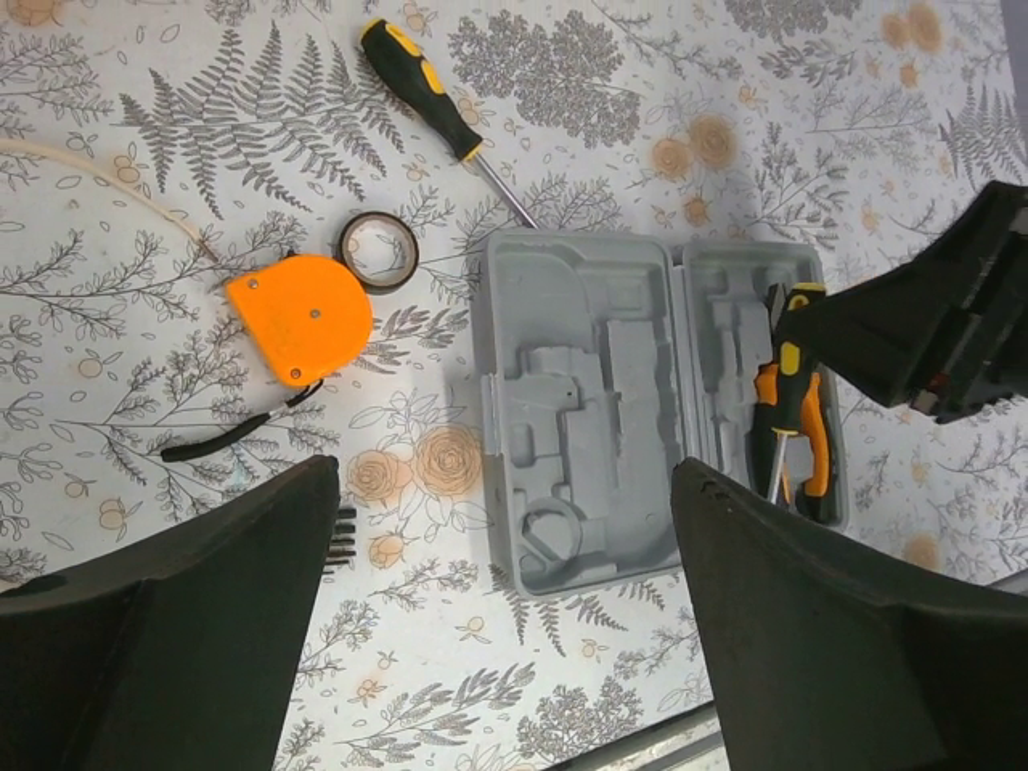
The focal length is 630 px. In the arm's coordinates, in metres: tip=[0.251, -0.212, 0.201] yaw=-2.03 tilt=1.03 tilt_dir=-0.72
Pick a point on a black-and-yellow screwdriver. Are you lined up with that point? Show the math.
Black-and-yellow screwdriver: at (397, 60)
Where the gripper would land if lowered vertically: (362, 465)
Error right in the image ≈ 0.007 m
Error up in the image ≈ 0.211 m
Image right, in the arm's axes = (cos(yaw), sin(yaw)) = (cos(-2.03), sin(-2.03)) = (-0.443, -0.896)
Image up, in the arm's axes = (-sin(yaw), cos(yaw)) = (0.896, -0.443)
Move = error right × image right + error up × image up = 0.007 × (-0.443, -0.896) + 0.211 × (0.896, -0.443) = (0.186, -0.100) m
Goal = tip + move = (0.251, -0.212) + (0.186, -0.100) = (0.437, -0.312) m
Distance to move = √(0.186² + (-0.100)²) = 0.211 m
Lined up (within 0.02 m)? 0.211 ≥ 0.02, so no
